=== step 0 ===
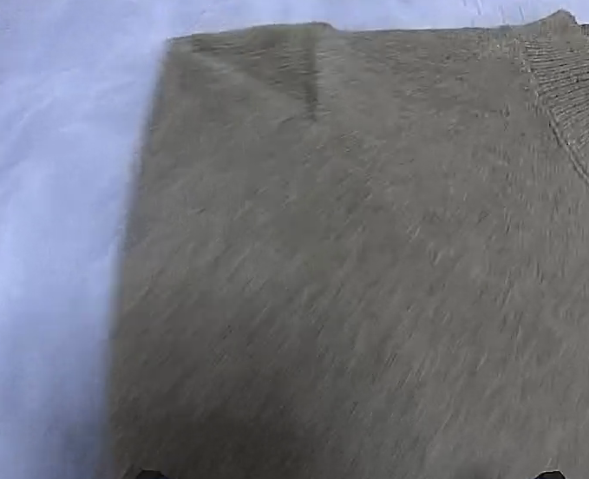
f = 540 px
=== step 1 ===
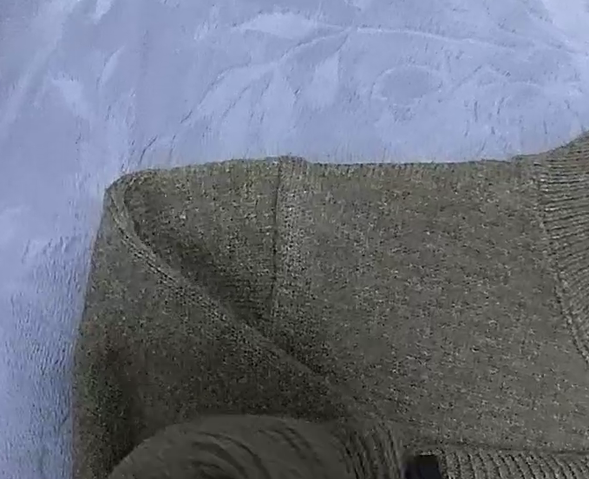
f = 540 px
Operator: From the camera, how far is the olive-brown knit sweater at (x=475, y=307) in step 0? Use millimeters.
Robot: 139mm, roughly.
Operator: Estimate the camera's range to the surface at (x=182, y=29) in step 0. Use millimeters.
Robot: Roughly 161mm from the viewpoint.
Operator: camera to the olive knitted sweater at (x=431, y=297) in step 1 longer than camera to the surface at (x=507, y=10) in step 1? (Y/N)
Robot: N
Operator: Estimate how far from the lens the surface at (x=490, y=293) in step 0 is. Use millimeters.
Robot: The camera is 140mm from the surface at (x=490, y=293) in step 0.
